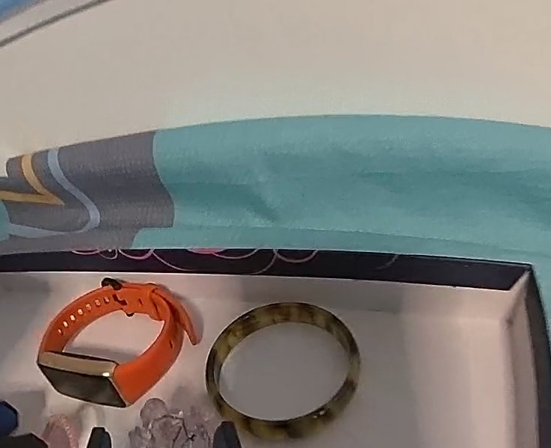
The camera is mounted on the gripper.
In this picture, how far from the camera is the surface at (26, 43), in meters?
Approx. 0.264 m.
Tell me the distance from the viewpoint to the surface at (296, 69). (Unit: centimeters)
Approx. 24.6 cm.
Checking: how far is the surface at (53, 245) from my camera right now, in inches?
Approx. 9.3 in.
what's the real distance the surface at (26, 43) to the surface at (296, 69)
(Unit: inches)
Approx. 7.1 in.
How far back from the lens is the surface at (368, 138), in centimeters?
Approx. 24.3 cm.
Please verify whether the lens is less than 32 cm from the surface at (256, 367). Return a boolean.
True
